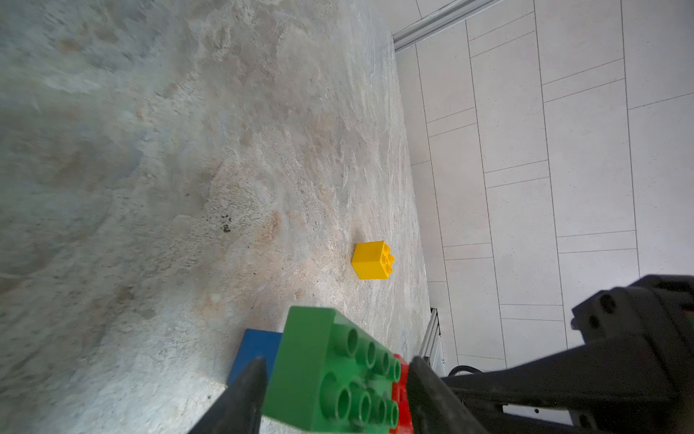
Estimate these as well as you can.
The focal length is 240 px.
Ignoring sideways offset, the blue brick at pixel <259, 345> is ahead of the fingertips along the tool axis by 3.6 centimetres.
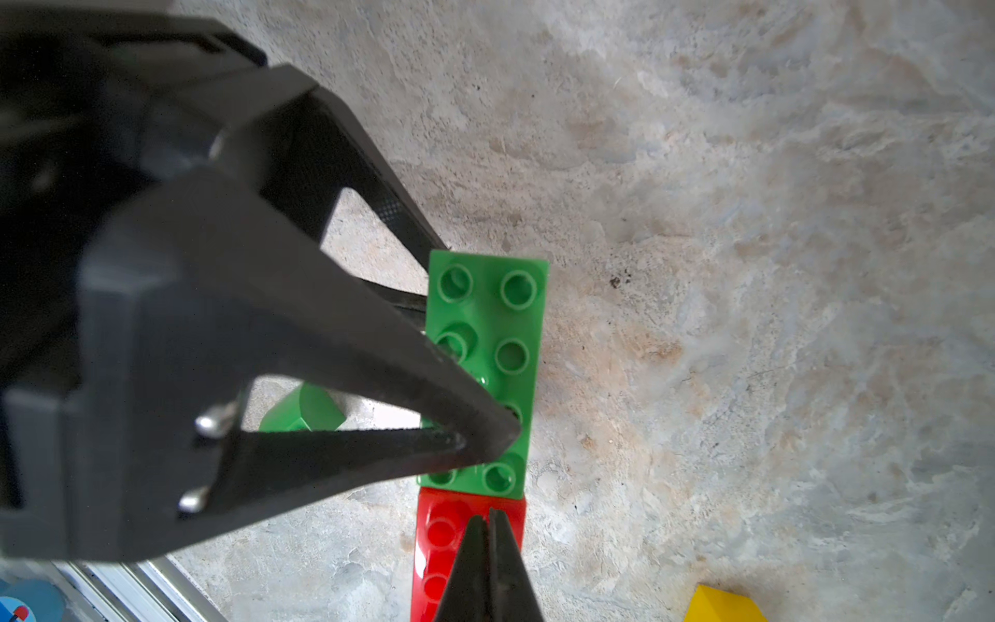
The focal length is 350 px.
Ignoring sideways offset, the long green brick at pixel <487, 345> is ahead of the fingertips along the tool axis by 2.1 centimetres.
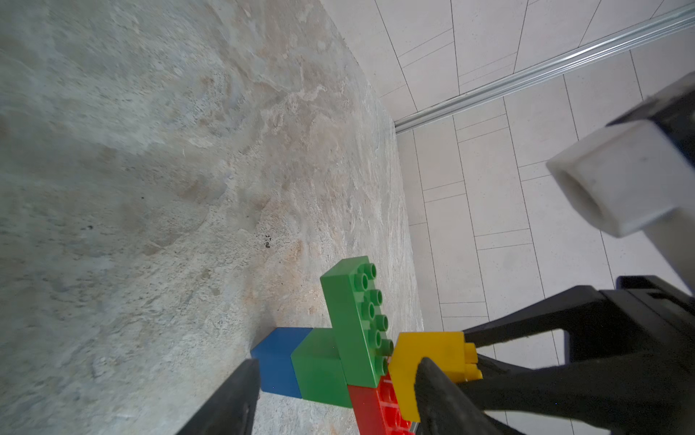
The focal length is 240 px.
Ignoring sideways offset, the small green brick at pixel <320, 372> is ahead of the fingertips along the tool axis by 3.1 centimetres.
